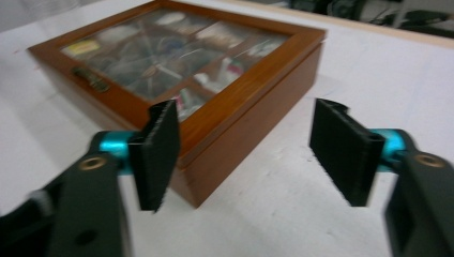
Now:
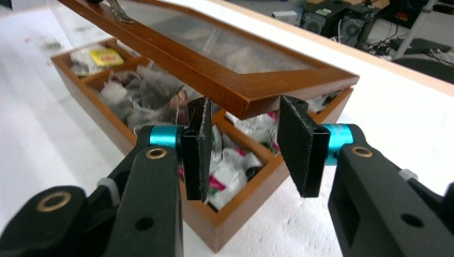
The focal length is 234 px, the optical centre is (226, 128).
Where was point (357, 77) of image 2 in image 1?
[326, 32]
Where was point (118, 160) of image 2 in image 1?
hidden
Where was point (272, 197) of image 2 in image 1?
[252, 154]
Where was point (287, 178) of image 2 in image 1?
[267, 136]
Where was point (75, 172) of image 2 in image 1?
[62, 155]
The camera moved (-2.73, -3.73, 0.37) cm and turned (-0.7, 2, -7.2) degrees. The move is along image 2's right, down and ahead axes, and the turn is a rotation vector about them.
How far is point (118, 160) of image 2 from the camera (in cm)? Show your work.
In image 1: hidden, so can't triangulate
Depth ≈ 22.1 cm
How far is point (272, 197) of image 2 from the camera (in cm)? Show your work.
In image 1: (252, 154)
Lens distortion: small
Corrected for the turn = (252, 154) rotated by (0.7, -2, 7.2) degrees = (240, 154)
Disparity in y = 154 - 197 = -43 px
Pixels from centre = 154 - 128 = 26 px
Depth = (focal length * move down - pixels from centre * move ahead) / disparity = (234 * (-3.73) - 26 * 0.37) / (-43) = (-872.82 - 9.62) / (-43) = -882.44 / (-43) = 20.5 cm
